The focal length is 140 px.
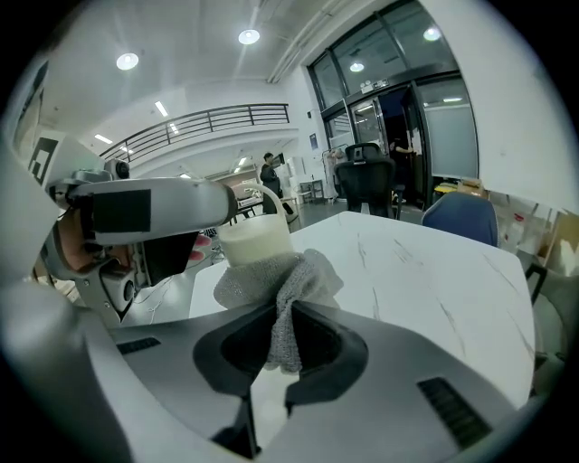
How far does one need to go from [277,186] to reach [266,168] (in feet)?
1.036

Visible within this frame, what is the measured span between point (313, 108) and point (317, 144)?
105.9 centimetres

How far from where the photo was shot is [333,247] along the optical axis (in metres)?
0.391

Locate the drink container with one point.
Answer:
(255, 241)

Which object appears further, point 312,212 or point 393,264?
point 312,212

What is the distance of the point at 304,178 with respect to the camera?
4.523m

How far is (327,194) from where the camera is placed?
151.87 inches

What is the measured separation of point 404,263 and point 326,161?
3834 mm

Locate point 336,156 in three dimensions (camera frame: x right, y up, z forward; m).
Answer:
(1.211, 1.861, 2.942)

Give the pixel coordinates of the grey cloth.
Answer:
[298, 277]

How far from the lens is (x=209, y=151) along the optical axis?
3135 millimetres

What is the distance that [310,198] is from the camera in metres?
4.384

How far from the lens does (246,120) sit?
11.087 ft

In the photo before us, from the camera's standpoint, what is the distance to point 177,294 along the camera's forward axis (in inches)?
58.51

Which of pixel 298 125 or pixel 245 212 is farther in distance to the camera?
pixel 298 125

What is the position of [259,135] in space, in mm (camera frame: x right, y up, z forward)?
(-794, 2912, 3481)

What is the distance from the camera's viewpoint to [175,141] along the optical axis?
105.64 inches

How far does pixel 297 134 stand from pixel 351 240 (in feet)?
15.936

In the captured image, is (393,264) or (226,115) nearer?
(393,264)
